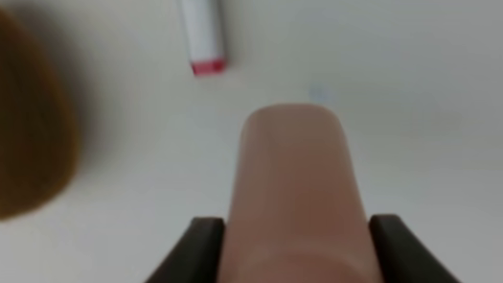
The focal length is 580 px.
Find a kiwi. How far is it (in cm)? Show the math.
Location: (25, 144)
Opposite edges: (25, 32), (25, 211)
Span in the image = 211 - 32 = 179 px
Actual span ≈ 6.3 cm
Depth = focal length × actual span / span in the image = 580 × 6.3 / 179 = 20.4 cm
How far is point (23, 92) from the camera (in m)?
0.196
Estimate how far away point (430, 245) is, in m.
0.236
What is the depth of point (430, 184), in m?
0.233
